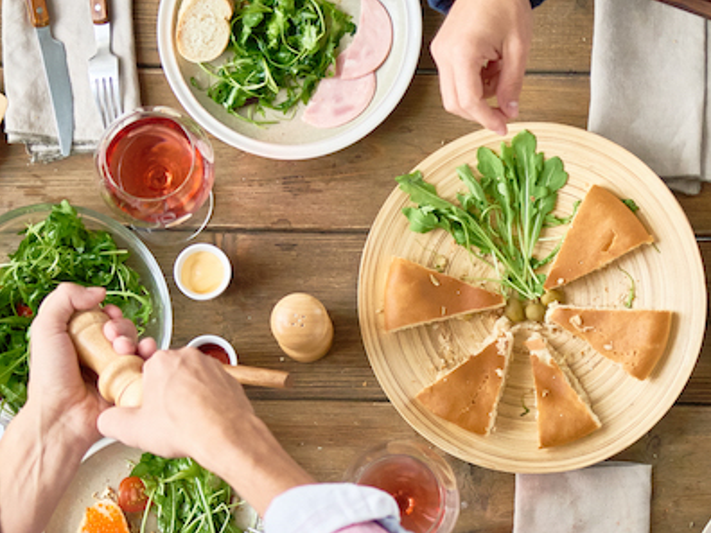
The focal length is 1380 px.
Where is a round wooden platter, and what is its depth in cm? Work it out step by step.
Position in the image: (604, 286)
Endpoints: (376, 370), (697, 255)
Size in the image = sqrt((697 - 376)^2 + (370 - 255)^2) = 341 px
Actual size: about 34.8 cm
Depth = focal length * actual size / size in the image = 1380 * 34.8 / 341 = 140.8 cm
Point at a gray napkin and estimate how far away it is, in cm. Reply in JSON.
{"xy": [661, 45], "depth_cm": 144.8}
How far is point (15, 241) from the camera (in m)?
1.42
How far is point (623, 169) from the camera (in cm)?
140.9
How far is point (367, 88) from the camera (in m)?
1.43
